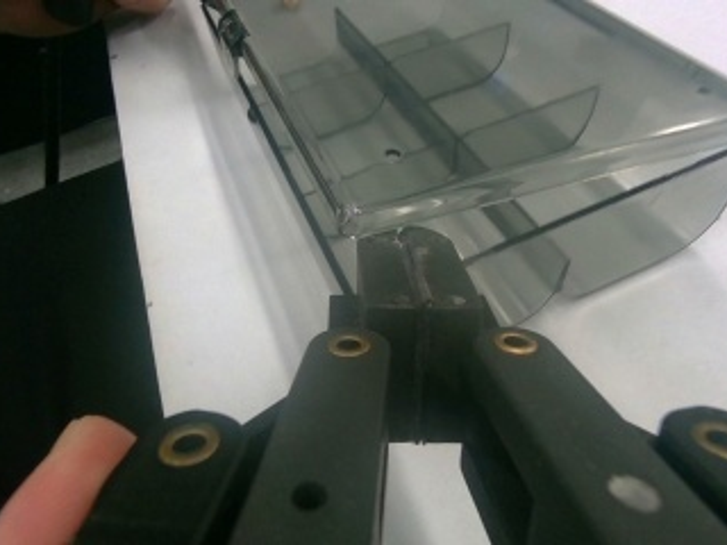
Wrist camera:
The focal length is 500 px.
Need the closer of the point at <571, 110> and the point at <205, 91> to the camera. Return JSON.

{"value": "point at <571, 110>"}

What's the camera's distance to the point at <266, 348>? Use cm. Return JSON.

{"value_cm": 15.6}

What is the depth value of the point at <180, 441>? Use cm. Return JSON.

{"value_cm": 5.6}

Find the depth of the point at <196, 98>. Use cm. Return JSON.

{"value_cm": 25.2}

